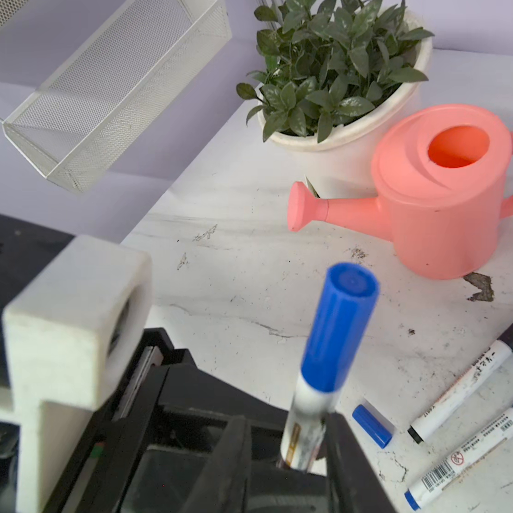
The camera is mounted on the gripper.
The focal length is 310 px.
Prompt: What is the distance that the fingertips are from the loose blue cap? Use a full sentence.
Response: Measured from the fingertips, the loose blue cap is 20.9 centimeters away.

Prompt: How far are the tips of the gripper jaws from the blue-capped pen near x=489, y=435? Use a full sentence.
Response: Right now, the blue-capped pen near x=489, y=435 is 21.7 centimeters from the gripper tips.

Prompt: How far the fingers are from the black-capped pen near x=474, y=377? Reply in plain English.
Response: Straight-line range from the fingertips to the black-capped pen near x=474, y=377: 22.2 centimeters.

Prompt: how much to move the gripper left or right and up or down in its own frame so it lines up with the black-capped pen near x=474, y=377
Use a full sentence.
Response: The sideways and vertical offset from the gripper's axis to the black-capped pen near x=474, y=377 is 15.5 centimeters to the right and 10.8 centimeters down.

